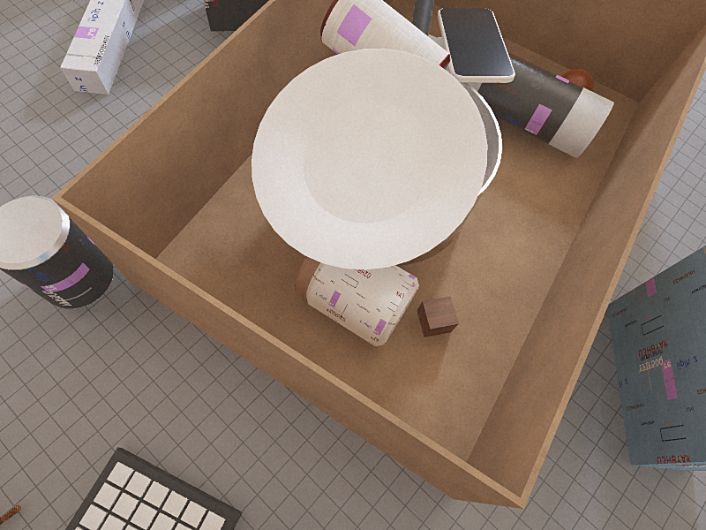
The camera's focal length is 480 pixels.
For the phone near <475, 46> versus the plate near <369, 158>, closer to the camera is the plate.
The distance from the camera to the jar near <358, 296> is 17.6 in.
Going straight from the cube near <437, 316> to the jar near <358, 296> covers 3.8 in.
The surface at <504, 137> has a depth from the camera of 25.0 in.
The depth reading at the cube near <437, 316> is 19.3 in.
